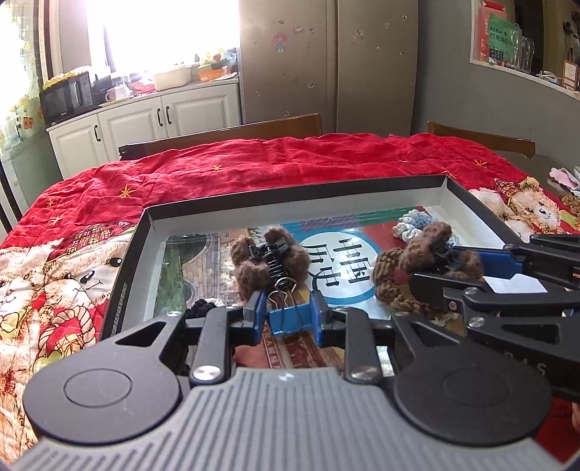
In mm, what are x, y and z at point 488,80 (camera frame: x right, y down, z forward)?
(873, -651, 787)

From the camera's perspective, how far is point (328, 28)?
3.205 ft

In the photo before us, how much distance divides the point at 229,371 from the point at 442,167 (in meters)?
0.422

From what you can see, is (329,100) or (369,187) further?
(329,100)

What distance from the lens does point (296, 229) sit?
0.802ft

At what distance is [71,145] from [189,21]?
1.201m

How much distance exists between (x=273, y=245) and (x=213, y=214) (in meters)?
0.082

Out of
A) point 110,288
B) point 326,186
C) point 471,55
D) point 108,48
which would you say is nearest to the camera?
point 110,288

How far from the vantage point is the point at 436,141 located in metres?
0.468

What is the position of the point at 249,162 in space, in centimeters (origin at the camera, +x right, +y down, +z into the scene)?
(-5.4, -9.8, 38.1)

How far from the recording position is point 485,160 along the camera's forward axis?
40.3 cm

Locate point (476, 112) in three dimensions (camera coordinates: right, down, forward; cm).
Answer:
(86.6, -53.8, 92.1)

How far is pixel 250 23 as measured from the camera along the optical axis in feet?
3.000

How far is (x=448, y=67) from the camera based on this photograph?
3.251ft

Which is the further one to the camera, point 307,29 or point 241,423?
point 307,29

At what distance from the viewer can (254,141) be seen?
0.427m

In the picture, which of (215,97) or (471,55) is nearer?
(471,55)

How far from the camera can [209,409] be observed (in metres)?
0.047

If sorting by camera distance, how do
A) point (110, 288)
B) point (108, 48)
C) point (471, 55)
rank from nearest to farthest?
point (110, 288)
point (471, 55)
point (108, 48)

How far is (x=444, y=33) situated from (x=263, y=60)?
37.05 inches

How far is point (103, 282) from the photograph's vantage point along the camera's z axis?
200 millimetres

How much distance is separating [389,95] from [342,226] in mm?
1292

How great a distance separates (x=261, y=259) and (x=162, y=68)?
5.721 ft
